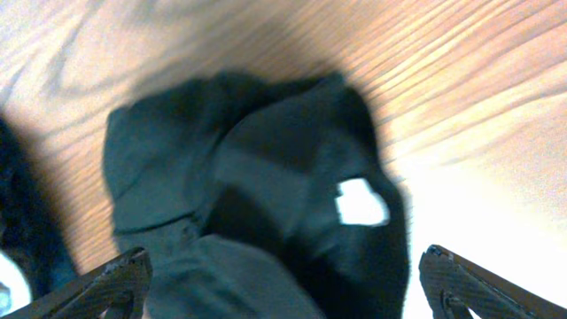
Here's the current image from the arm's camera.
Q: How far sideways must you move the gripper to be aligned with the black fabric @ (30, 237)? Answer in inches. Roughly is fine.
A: Approximately 9 in left.
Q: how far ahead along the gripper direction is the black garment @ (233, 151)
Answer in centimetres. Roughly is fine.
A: Something like 13 cm.
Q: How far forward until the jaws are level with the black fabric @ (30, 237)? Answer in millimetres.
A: The black fabric @ (30, 237) is 121 mm ahead.
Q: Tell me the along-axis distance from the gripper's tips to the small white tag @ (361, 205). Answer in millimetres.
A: Approximately 115 mm.
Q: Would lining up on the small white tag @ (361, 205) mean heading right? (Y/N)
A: Y
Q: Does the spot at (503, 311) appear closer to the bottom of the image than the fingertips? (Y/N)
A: Y.
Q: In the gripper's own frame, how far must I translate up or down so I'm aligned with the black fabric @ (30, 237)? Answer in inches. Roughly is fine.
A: The up/down move of the end effector in its own frame that lines it up with the black fabric @ (30, 237) is 4 in down.
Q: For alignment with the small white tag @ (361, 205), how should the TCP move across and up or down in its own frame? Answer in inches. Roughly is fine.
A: It's 2 in right and 2 in down in the gripper's frame.
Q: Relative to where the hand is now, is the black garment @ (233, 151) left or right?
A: My answer: left.
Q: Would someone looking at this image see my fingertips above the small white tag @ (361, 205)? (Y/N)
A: N.
